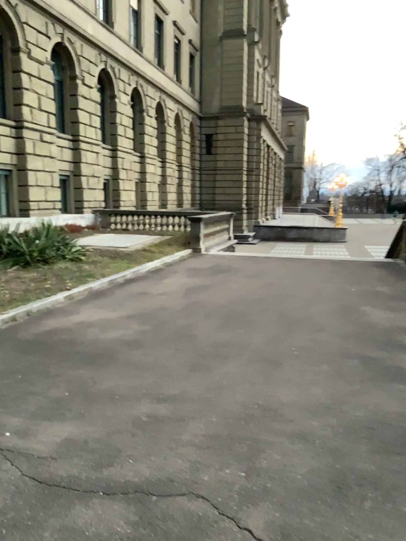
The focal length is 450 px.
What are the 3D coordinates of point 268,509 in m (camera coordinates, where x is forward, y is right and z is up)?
(2.31, 0.34, -1.26)

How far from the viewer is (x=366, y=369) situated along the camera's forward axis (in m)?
4.28

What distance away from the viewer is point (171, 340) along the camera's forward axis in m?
4.92

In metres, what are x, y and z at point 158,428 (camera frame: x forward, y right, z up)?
(3.04, -0.29, -1.11)

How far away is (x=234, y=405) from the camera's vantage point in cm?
345

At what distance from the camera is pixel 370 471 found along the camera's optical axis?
8.79 feet

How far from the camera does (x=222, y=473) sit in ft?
8.50

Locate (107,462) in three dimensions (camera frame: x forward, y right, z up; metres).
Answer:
(2.64, -0.55, -1.16)

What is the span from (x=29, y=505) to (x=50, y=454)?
0.45 m

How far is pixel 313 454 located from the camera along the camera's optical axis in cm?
283

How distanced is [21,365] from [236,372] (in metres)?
1.96

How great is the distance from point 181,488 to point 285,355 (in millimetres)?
2402

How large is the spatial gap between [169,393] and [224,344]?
1378mm

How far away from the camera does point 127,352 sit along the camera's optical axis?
446 cm

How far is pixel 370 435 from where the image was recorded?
3.09 meters

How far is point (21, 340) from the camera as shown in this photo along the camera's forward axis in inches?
188
